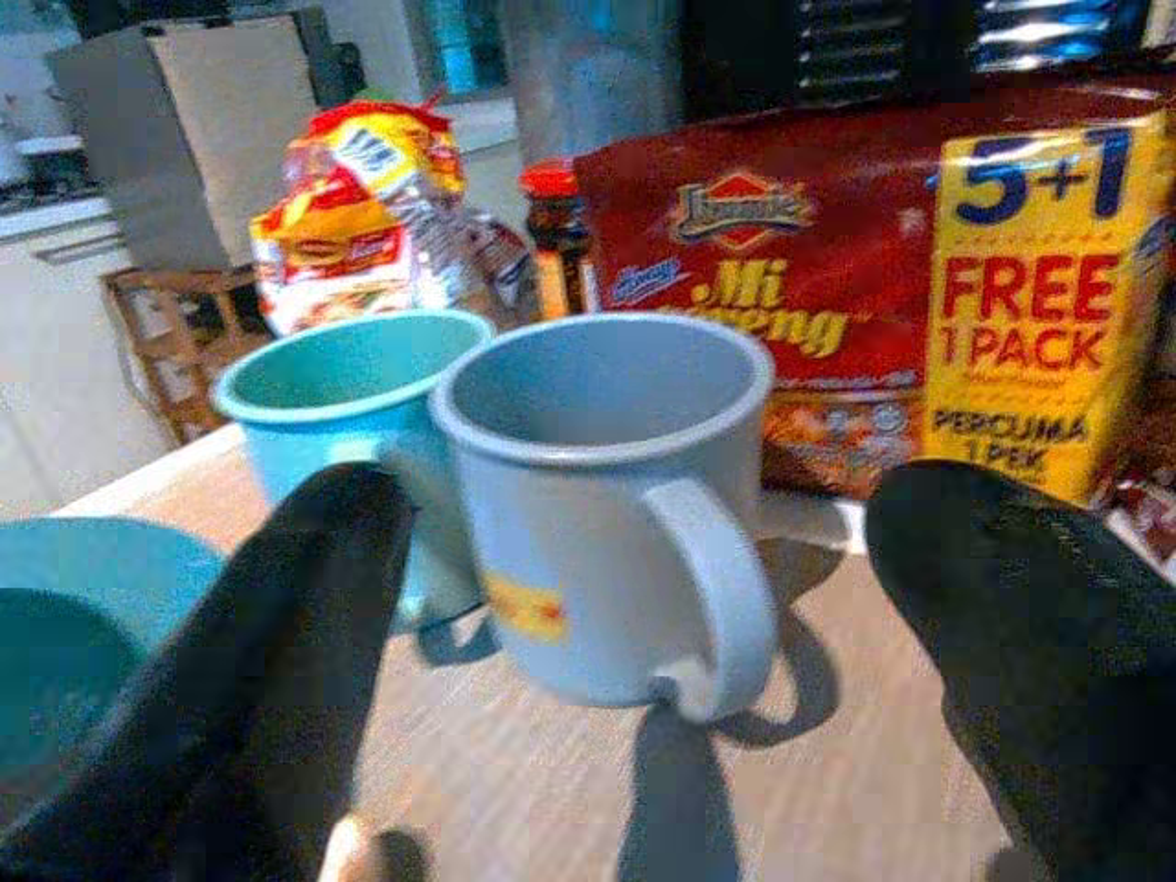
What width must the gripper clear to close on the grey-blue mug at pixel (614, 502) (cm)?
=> ~6.9 cm
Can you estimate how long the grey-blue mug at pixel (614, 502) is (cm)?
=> ~10.6 cm
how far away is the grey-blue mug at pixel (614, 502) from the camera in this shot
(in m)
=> ~0.152 m
